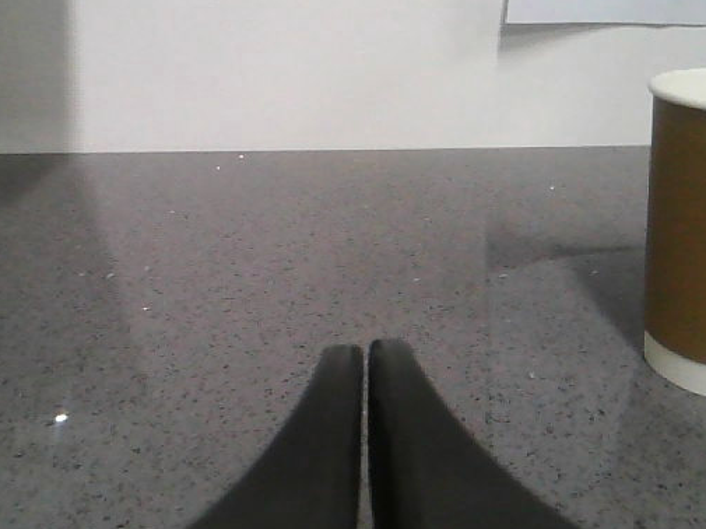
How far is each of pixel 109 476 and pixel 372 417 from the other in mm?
181

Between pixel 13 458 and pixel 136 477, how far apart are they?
4.9 centimetres

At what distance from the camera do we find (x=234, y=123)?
0.647m

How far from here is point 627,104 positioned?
25.29 inches

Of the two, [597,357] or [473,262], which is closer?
[597,357]

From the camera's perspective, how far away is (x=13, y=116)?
644 millimetres

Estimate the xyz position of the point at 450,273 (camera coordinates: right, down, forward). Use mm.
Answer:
(57, 5, 397)

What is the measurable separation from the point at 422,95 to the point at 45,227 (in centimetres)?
35.0

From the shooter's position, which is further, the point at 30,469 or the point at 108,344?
the point at 108,344

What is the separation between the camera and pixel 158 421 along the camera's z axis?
0.279 m

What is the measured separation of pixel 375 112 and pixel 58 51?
0.294 m

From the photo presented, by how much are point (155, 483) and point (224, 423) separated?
1.45 inches

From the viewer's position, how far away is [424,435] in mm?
86

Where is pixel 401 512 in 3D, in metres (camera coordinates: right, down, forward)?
(0.005, 0.025, 0.073)

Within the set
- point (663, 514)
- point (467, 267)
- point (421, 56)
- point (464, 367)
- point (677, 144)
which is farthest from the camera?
point (421, 56)

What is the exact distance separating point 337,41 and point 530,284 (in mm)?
334

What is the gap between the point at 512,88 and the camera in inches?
24.98

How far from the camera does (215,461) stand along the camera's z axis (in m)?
0.259

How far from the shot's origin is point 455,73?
0.628 meters

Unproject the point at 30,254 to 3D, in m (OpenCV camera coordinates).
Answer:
(-0.194, -0.007, 0.418)

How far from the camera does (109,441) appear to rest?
0.883 ft

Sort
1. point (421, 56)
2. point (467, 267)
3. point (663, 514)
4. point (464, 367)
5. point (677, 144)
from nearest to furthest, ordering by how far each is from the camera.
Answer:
point (663, 514), point (677, 144), point (464, 367), point (467, 267), point (421, 56)
